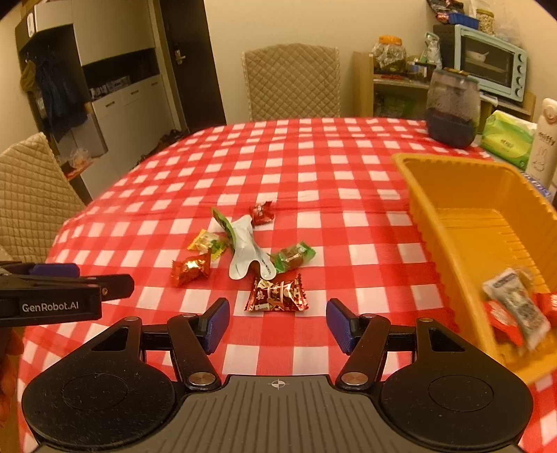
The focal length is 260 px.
Which way should the camera pan to bring the orange tray @ (453, 223) to the centre of the view, left or right? Right.
Which way should a wrist camera swing, right or left, to re-center its view from the shiny red candy @ (190, 267) to the red-brown packet @ (276, 293)? Right.
If a detector's box slid from the shiny red candy @ (190, 267) onto the red-brown packet @ (276, 293) by mistake, did it slide right or left? Right.
